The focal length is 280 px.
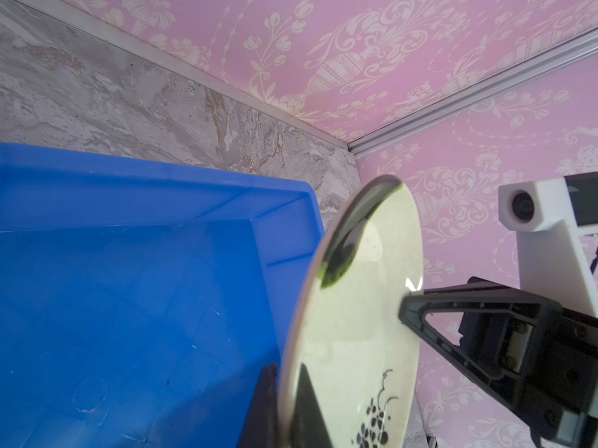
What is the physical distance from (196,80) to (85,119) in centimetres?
15.9

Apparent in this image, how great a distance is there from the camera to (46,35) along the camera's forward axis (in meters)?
0.220

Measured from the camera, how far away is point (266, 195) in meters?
0.268

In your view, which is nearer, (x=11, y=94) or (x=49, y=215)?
(x=49, y=215)

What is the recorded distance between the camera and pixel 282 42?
37.3cm

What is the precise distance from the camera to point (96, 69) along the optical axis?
248 mm

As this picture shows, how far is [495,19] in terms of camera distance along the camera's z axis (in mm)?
443

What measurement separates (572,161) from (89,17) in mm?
811

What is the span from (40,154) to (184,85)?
25.0 centimetres

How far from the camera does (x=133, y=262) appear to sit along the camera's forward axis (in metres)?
0.226

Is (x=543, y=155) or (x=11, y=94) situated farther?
(x=543, y=155)

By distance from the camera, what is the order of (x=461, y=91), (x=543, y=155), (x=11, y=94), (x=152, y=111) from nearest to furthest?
(x=11, y=94)
(x=152, y=111)
(x=543, y=155)
(x=461, y=91)

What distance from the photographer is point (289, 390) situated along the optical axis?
7.5 centimetres

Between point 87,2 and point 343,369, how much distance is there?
1.227 feet

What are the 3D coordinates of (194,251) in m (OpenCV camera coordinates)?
(-0.105, 0.026, 0.274)

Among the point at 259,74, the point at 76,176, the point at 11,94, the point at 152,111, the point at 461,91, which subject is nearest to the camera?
the point at 76,176

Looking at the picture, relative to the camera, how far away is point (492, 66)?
0.576 metres

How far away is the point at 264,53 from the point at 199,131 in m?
0.148

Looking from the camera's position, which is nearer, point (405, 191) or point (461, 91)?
point (405, 191)

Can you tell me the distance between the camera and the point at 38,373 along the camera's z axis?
0.164 m

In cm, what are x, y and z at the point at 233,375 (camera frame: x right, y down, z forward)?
(-6.6, 14.2, 27.5)

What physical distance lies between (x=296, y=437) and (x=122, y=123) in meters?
0.288

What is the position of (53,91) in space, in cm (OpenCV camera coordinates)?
(-20.0, -10.1, 21.4)
